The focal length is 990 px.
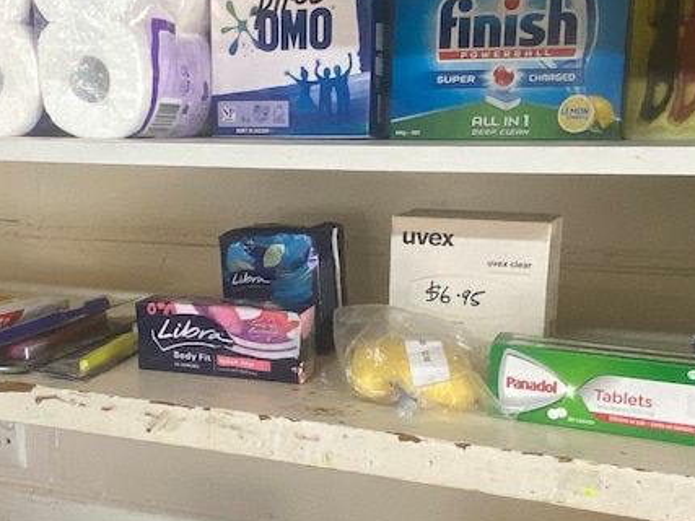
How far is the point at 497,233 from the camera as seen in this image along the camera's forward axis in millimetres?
811

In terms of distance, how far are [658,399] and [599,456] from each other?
7 cm

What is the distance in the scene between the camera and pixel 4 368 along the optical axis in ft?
2.76

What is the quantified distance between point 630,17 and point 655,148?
196mm

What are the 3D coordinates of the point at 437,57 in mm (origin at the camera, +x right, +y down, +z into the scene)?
(73, -167, 840)

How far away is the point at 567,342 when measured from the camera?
2.48ft

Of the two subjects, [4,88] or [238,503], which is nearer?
[4,88]

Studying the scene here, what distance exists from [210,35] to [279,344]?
11.8 inches

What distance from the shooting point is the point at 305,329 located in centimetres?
84

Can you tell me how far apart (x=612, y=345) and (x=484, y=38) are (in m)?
0.27

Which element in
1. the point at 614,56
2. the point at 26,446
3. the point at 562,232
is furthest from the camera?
the point at 26,446

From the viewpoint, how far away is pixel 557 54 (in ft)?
2.68

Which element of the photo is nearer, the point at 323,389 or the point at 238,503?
the point at 323,389

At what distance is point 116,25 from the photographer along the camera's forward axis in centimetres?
85

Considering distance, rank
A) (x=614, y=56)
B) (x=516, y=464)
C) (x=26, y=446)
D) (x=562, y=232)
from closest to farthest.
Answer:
(x=516, y=464) < (x=614, y=56) < (x=562, y=232) < (x=26, y=446)

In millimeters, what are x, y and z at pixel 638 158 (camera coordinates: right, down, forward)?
(197, -68, 699)

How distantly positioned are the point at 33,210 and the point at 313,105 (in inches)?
18.8

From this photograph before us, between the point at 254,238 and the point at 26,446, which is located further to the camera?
the point at 26,446

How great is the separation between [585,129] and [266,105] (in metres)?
0.27

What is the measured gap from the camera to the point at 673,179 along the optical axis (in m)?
0.96

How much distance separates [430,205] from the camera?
103cm

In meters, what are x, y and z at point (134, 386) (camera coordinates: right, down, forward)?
(-0.18, 0.11, 0.82)

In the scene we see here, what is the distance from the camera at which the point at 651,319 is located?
38.5 inches
